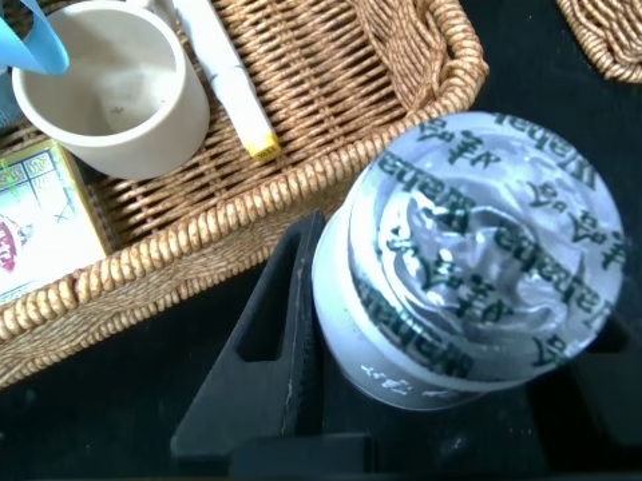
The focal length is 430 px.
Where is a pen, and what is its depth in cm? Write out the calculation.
Position in the image: (224, 74)
Opposite edges: (210, 84), (243, 67)
Apparent size = sqrt((243 - 210)^2 + (84 - 67)^2) = 37 px
True size: about 1.6 cm
Distance = focal length * true size / apparent size = 430 * 1.6 / 37 = 18.6 cm
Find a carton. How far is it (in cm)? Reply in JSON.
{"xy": [23, 221], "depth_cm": 15.2}
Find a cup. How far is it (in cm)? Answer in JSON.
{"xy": [110, 87], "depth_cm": 17.3}
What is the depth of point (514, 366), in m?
0.065
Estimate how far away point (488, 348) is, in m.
0.064
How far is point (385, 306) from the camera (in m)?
0.064
